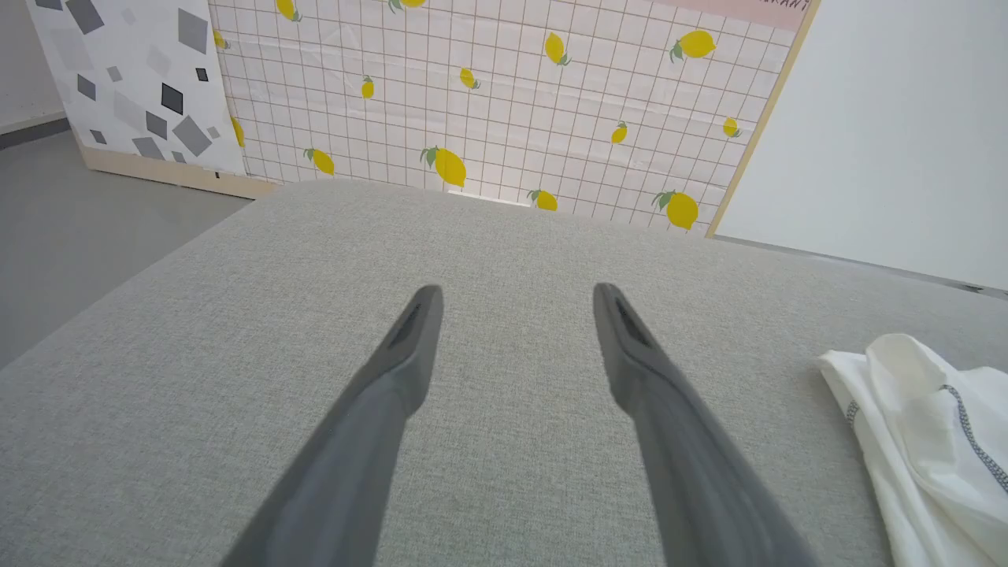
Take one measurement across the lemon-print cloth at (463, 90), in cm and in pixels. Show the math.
Actual span ≈ 125.2 cm
Opposite edges: (223, 60), (753, 128)
Apparent span = √((753 − 223)² + (128 − 60)²) = 534 px
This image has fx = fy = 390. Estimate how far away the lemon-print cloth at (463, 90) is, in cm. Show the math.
Depth = focal length × actual span / apparent span = 390 × 125.2 / 534 = 91.4 cm
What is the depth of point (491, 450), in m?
0.210
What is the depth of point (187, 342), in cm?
24.3
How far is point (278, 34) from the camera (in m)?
0.868
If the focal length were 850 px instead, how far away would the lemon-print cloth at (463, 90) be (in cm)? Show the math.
Depth = focal length × actual span / apparent span = 850 × 125.2 / 534 = 199.3 cm
